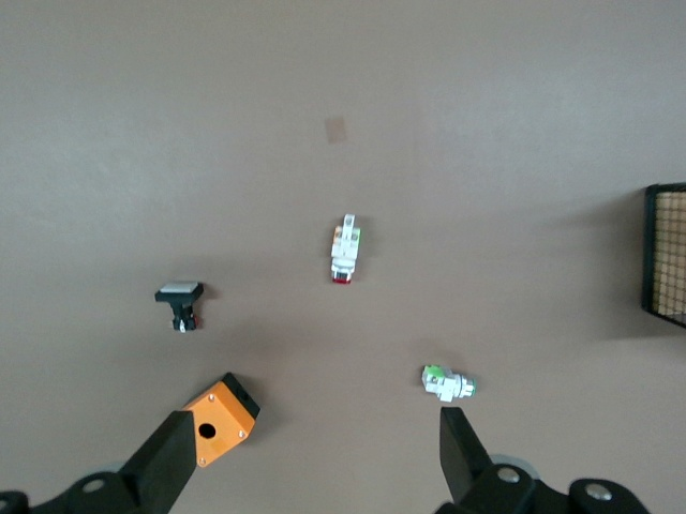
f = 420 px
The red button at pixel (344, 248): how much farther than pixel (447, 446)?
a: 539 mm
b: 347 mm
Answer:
b
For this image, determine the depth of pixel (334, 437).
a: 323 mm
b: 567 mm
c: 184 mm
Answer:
b
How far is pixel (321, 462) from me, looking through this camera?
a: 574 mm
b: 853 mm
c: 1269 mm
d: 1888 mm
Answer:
a
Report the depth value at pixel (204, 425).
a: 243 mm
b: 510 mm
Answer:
b
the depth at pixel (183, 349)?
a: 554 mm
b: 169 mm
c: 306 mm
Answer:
a
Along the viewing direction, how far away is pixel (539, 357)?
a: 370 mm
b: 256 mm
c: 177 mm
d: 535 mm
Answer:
d
